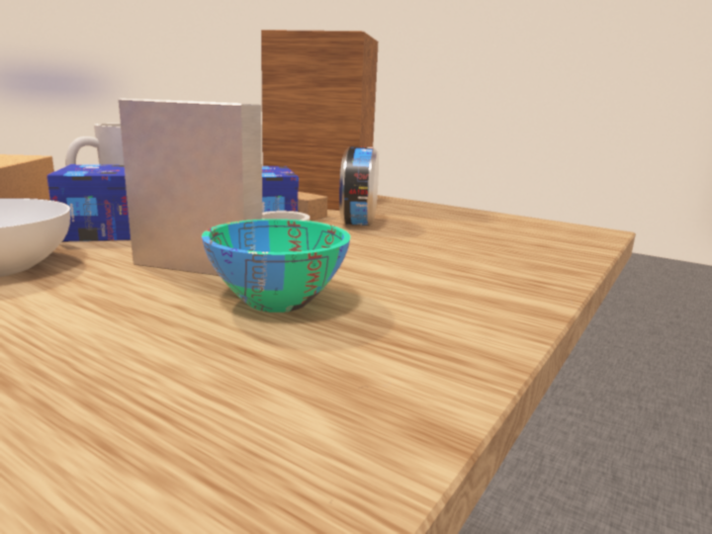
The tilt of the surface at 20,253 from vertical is 33°.
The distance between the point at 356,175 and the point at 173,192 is 0.204 metres.
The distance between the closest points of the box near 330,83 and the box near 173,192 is 0.251 metres.
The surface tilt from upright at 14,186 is 0°.
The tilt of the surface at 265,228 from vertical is 13°.
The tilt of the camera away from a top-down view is 73°.
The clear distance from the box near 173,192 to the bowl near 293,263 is 0.004 metres.
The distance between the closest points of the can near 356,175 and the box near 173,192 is 0.149 metres.
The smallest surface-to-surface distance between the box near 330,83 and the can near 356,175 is 0.025 metres.
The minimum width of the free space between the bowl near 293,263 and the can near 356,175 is 0.164 metres.
